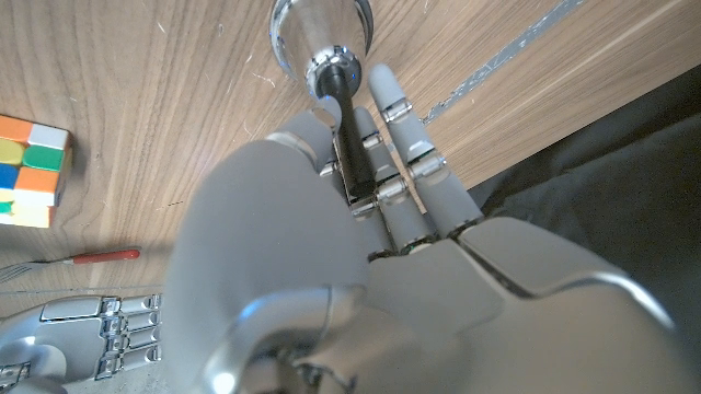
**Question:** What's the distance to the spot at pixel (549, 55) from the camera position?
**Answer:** Looks like 0.249m.

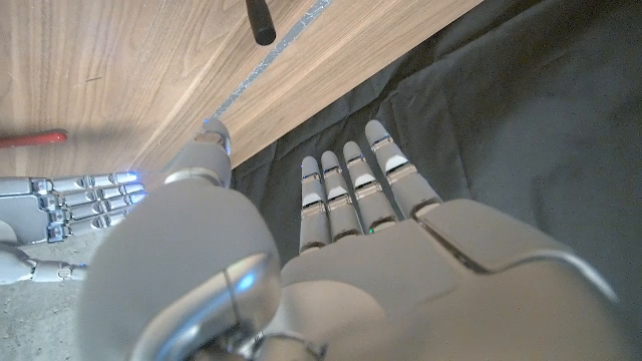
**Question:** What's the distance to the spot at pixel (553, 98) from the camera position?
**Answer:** Looks like 0.368m.

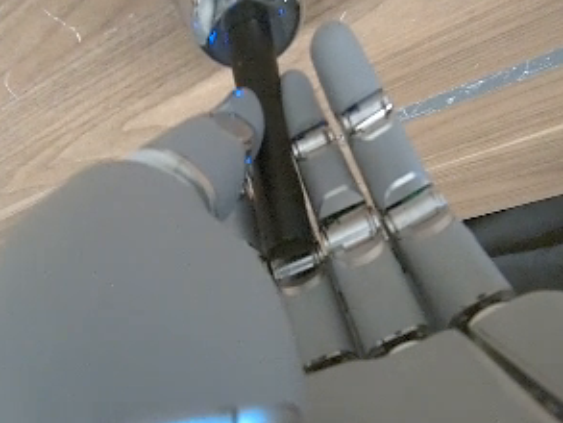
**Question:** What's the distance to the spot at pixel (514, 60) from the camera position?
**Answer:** Looks like 0.280m.

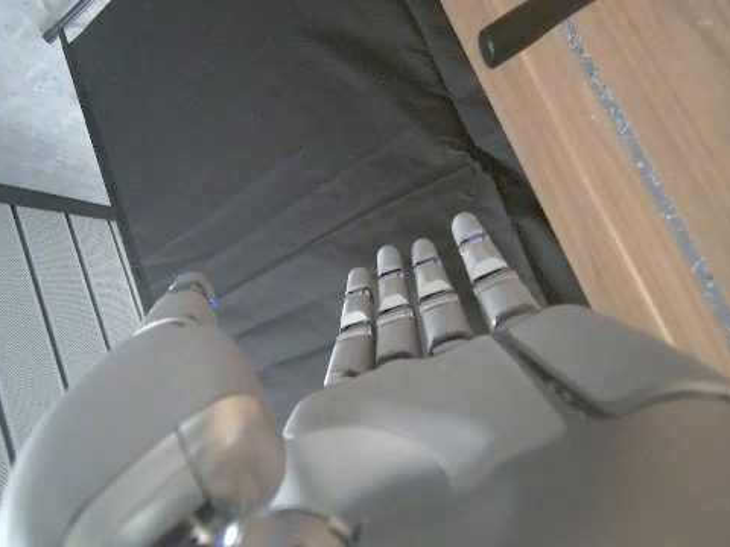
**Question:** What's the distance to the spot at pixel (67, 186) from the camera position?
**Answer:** Looks like 1.334m.

